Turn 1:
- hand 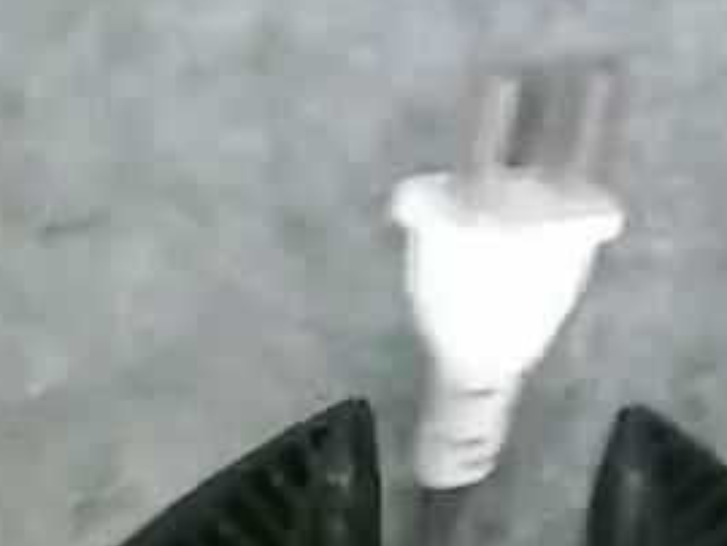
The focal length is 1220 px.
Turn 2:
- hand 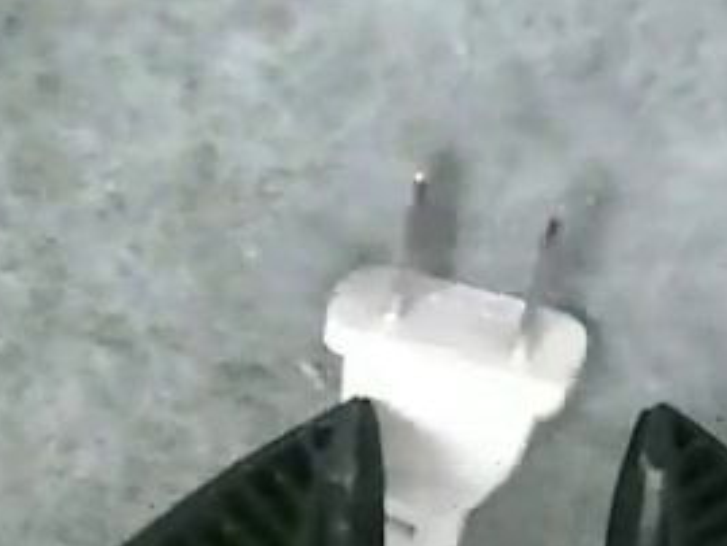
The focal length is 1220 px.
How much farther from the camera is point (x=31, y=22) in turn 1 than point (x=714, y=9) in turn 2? 2cm
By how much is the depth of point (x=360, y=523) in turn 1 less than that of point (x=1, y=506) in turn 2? 2cm
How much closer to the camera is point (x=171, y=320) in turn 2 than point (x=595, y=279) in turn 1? 2cm
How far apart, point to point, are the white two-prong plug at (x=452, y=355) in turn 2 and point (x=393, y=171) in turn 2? around 2cm
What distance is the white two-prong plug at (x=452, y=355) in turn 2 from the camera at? around 12cm
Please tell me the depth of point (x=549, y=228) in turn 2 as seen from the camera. around 12cm
